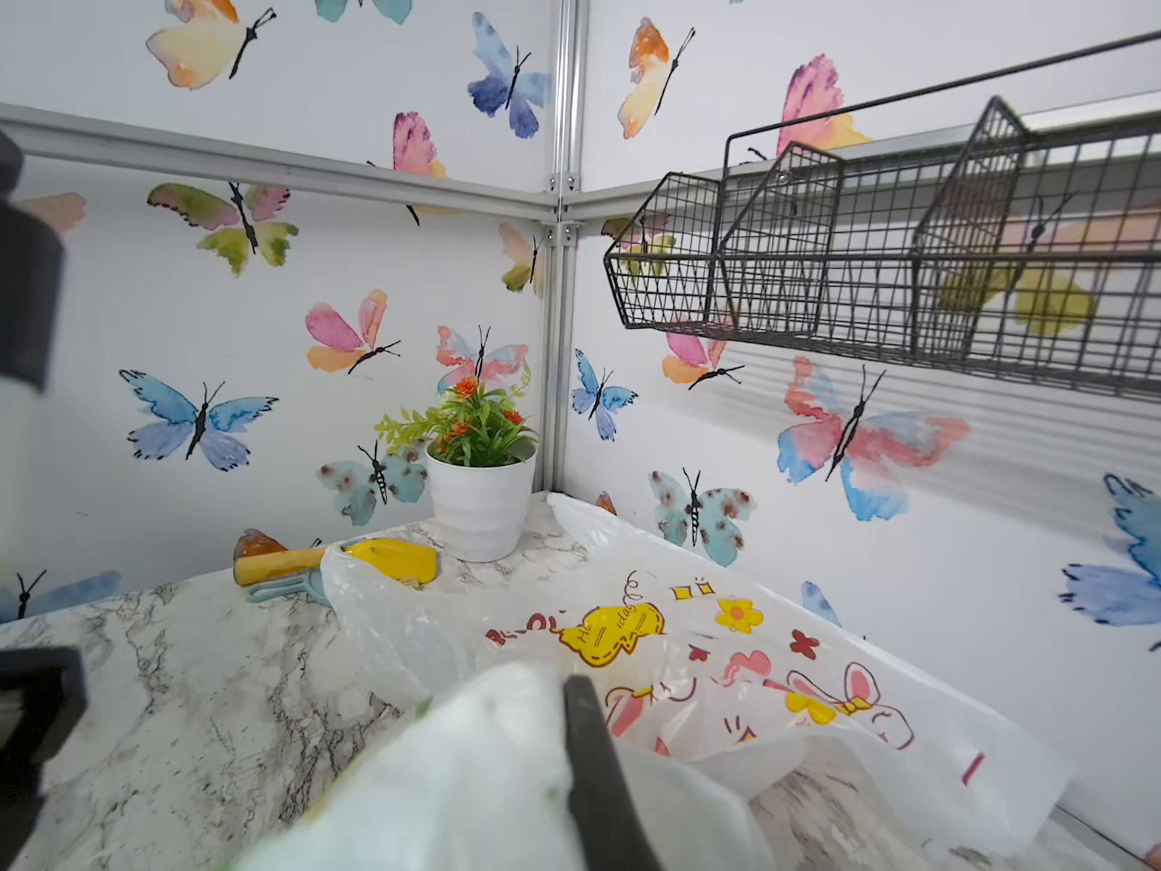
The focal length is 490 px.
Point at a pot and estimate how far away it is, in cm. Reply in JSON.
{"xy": [479, 497], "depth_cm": 51.8}
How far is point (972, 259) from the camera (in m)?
0.218
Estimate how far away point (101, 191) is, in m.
0.454
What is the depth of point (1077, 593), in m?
0.326
